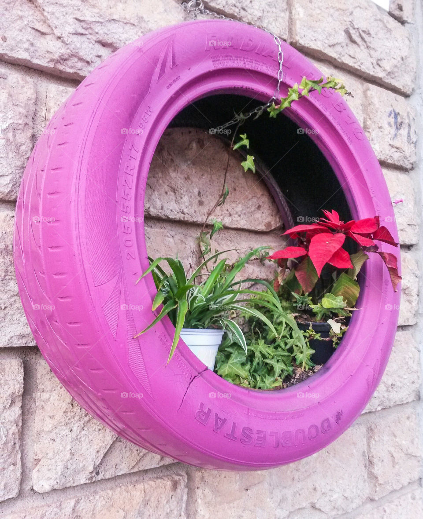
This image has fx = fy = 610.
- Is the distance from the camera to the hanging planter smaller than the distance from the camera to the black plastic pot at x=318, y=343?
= yes
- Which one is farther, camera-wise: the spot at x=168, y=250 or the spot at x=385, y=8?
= spot at x=385, y=8
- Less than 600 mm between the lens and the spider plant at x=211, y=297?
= no
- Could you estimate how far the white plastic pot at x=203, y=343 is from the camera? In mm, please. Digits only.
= 924
